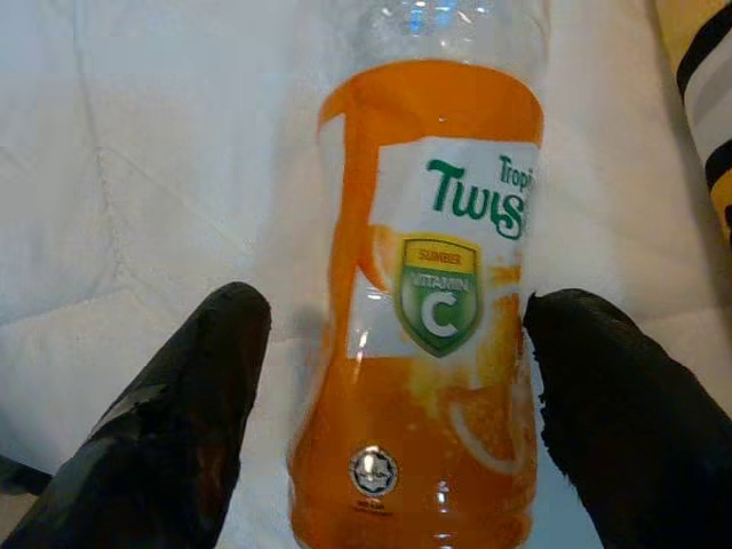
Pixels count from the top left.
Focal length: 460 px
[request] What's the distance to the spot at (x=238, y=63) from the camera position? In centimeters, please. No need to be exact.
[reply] 14 cm
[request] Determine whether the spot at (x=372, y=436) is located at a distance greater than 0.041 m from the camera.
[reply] yes
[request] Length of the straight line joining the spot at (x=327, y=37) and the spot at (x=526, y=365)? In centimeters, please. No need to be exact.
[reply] 10 cm
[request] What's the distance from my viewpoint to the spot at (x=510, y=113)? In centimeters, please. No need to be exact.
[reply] 9 cm
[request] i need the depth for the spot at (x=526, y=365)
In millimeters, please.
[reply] 92 mm
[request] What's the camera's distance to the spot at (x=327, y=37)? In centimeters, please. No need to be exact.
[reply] 13 cm
